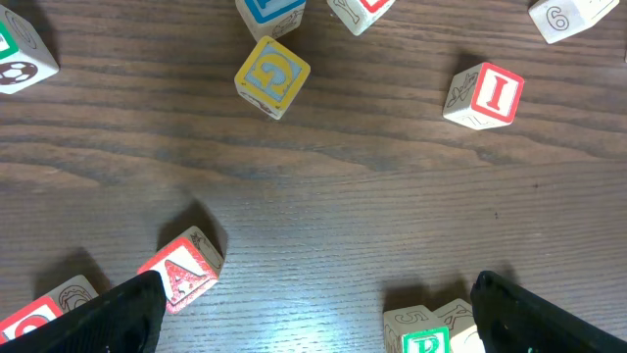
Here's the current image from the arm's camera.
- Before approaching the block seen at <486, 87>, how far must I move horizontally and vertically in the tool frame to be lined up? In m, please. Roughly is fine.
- Right 0.10 m and up 0.04 m
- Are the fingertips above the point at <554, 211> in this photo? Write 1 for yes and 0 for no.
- 0
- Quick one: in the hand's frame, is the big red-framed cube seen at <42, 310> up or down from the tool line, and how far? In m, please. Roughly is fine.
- Down 0.05 m
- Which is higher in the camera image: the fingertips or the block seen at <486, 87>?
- The block seen at <486, 87>
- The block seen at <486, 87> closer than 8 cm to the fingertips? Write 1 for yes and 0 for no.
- 0
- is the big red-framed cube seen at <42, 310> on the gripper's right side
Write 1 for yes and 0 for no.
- 0
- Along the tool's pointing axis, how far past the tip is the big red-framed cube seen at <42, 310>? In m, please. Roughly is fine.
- About 0.04 m
